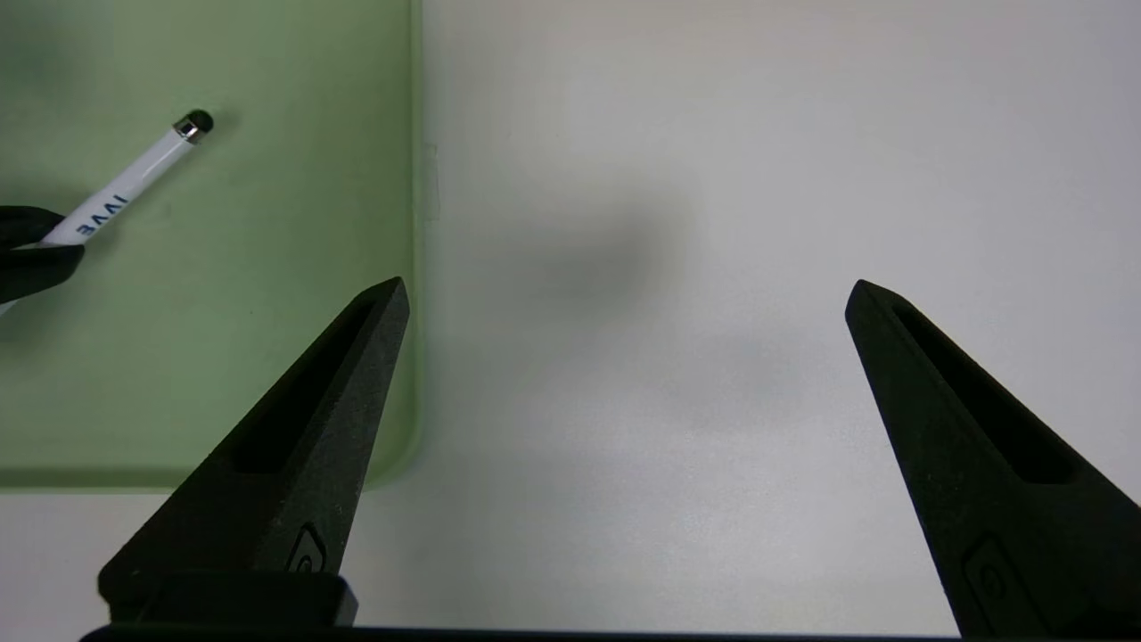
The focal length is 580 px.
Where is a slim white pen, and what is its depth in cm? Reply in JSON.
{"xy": [85, 221], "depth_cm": 22.7}
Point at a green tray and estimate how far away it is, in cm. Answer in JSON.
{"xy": [148, 349], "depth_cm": 24.0}
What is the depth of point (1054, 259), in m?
0.237
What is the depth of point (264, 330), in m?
0.239
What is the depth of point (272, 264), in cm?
23.9
